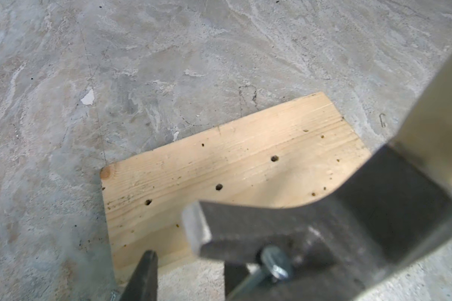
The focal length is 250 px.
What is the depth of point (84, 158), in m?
0.249
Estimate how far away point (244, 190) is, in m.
0.184
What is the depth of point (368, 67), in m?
0.291
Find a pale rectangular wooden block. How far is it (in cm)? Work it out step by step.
Pixel: (278, 158)
Endpoints: (108, 227), (359, 138)
Size in the image = √((359 - 108)² + (227 - 138)²) = 266 px
True size ≈ 20.2 cm
Depth = focal length · true size / size in the image = 250 · 20.2 / 266 = 19.0 cm
